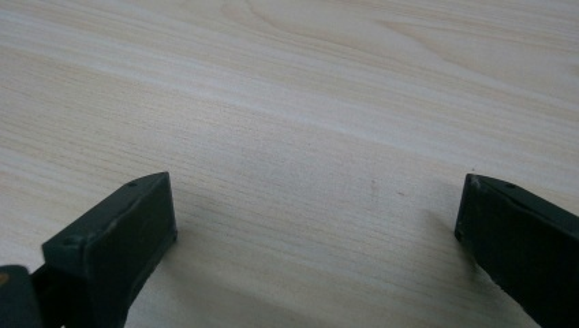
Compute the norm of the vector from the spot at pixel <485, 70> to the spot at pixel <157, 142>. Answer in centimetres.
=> Taking depth into account, the spot at pixel <485, 70> and the spot at pixel <157, 142> are 14.3 cm apart.
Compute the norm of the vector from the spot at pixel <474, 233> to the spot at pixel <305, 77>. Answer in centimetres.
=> Taking depth into account, the spot at pixel <474, 233> and the spot at pixel <305, 77> are 8.6 cm apart.
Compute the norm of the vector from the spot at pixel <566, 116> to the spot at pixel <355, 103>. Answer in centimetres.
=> Taking depth into account, the spot at pixel <566, 116> and the spot at pixel <355, 103> are 8.5 cm apart.
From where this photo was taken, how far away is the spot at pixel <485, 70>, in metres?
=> The spot at pixel <485, 70> is at a depth of 0.131 m.
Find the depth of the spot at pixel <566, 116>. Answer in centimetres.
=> The camera sees the spot at pixel <566, 116> at a depth of 12.0 cm.
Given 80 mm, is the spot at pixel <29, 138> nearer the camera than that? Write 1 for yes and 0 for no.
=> 0
